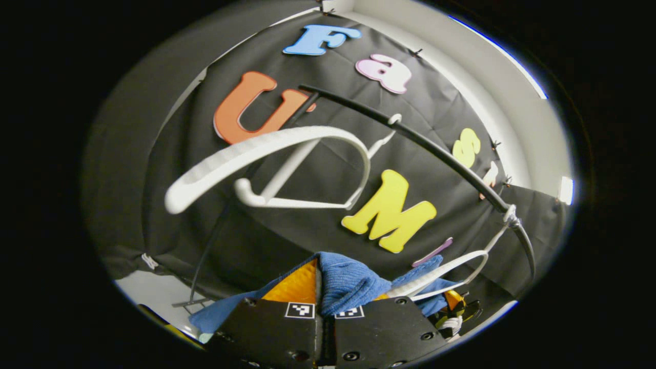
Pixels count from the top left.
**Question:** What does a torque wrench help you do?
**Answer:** It helps you tighten a bolt or nut to a specific torque.

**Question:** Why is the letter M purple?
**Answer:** The letter M is actually yellow, not purple.

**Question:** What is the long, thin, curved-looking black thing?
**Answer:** It's a rail, with white hangers hooked on it.

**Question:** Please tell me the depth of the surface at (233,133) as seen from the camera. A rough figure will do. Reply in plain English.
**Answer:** Relative to the camera, the surface at (233,133) sits at a depth of 45 centimeters.

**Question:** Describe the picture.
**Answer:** A fisheye view shows white hangers on a black rail in front of a dark backdrop with colorful letters, with blue ribbed fabric with some orange near the black gripper below.

